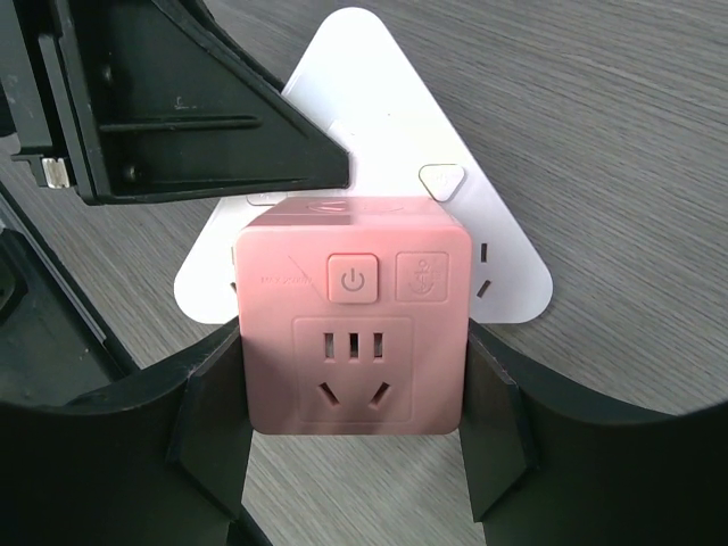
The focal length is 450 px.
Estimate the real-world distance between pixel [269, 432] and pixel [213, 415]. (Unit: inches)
1.0 in
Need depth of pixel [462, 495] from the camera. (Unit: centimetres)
19.1 cm
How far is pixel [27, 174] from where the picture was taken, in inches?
14.5 in
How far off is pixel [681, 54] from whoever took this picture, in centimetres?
19.7 cm
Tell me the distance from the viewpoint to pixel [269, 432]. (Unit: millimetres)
120 mm
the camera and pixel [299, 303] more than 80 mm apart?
Yes
